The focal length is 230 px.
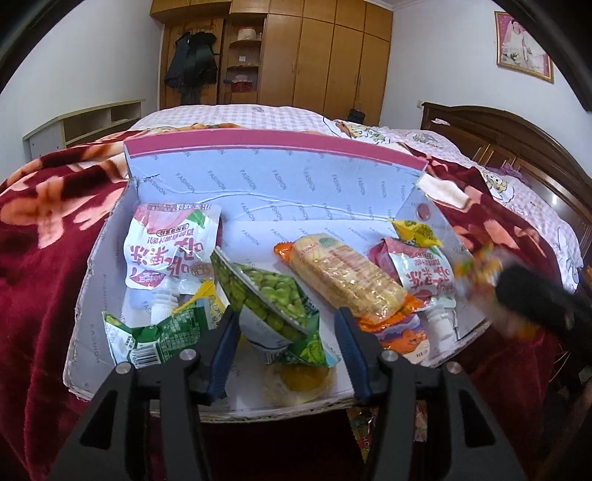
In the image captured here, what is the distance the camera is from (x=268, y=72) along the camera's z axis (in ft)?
6.55

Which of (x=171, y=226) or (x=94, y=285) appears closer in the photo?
(x=94, y=285)

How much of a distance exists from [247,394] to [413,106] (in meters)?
2.76

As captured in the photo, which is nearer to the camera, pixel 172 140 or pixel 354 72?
pixel 172 140

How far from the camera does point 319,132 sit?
692 mm

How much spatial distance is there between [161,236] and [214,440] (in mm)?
136

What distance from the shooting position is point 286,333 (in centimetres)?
9.2

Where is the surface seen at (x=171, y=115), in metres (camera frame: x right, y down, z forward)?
(-0.469, -0.558, 0.712)

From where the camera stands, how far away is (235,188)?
0.612 ft

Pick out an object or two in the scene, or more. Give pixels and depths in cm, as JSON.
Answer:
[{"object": "green pea packet", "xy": [266, 296], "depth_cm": 9.2}, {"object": "cracker pack", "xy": [343, 273], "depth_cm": 14.2}, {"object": "white-pink pouch", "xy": [170, 251], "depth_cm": 13.8}, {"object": "shallow cardboard box", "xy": [259, 177], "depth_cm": 18.2}, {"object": "yellow jelly cup", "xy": [299, 380], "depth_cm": 10.7}]

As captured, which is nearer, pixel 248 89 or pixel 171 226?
pixel 171 226

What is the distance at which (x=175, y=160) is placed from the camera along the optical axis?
15.2cm

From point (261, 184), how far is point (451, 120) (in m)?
2.10

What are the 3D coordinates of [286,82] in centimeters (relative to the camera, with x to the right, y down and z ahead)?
(0.0, -199.2, 209.8)

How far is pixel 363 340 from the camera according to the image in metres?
0.08

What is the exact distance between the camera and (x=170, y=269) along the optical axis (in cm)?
13.5

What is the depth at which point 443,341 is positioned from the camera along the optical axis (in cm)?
12.8

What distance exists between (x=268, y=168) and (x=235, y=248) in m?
0.07
